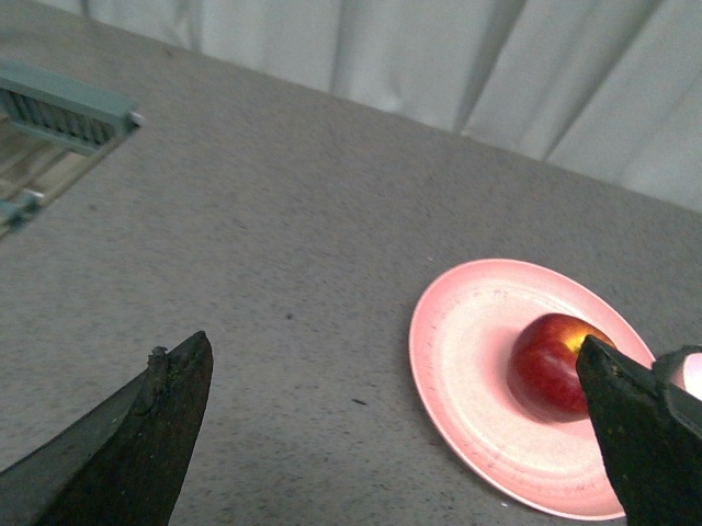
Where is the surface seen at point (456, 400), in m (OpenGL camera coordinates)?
(0.085, -0.105, -0.350)

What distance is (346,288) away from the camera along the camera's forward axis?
0.409 m

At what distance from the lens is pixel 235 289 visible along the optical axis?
386 millimetres

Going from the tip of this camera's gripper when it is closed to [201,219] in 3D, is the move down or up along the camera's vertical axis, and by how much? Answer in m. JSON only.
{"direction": "up", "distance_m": 0.068}

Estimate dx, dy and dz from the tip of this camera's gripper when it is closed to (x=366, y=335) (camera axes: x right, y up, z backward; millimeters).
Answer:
(4, -39, -277)

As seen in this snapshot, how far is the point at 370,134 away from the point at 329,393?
0.377m

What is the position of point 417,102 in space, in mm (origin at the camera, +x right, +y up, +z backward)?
(95, 236, -616)

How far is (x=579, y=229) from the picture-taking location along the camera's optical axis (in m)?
0.538

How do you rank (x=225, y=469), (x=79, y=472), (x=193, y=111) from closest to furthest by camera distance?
(x=79, y=472), (x=225, y=469), (x=193, y=111)

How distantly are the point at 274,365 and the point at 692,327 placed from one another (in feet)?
1.449

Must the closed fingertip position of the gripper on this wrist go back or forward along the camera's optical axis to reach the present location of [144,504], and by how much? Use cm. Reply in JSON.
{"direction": "back", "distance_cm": 2.8}

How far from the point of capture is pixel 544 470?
1.074ft

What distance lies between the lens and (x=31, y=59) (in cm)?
56.7

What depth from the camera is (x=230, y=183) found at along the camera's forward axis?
0.476m

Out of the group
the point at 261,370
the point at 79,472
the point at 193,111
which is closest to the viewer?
the point at 79,472

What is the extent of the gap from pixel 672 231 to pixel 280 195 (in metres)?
0.513

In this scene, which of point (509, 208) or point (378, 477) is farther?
point (509, 208)

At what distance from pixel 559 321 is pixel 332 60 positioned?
468 mm

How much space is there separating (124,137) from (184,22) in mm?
245

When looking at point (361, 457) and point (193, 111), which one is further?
point (193, 111)

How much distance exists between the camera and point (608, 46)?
1.664 ft

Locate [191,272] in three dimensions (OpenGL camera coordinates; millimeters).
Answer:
(-142, -2, -391)

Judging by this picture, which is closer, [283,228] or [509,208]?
[283,228]

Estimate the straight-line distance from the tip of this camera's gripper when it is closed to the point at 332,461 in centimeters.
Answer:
23.7

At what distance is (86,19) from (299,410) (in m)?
0.689

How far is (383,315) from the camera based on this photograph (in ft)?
1.301

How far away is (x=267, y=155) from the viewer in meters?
0.519
